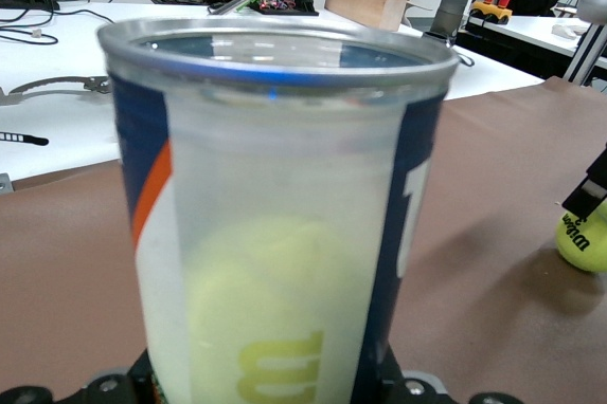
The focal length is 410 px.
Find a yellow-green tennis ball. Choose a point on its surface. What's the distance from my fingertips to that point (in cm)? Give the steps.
Where the fingertips would meet: at (273, 360), depth ≈ 16.4 cm
Yellow-green tennis ball: at (597, 242), depth ≈ 35.6 cm
Forward = object depth - fingertip depth = 35.6 - 16.4 = 19.2 cm
Right of the fingertips ≈ 27.2 cm
Down from the fingertips ≈ -3.0 cm
Total distance = √(forward² + right² + down²) = √(19.2² + 27.2² + (-3.0)²) = 33.4 cm
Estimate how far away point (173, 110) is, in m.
0.071
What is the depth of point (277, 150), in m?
0.072
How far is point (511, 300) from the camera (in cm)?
33.9
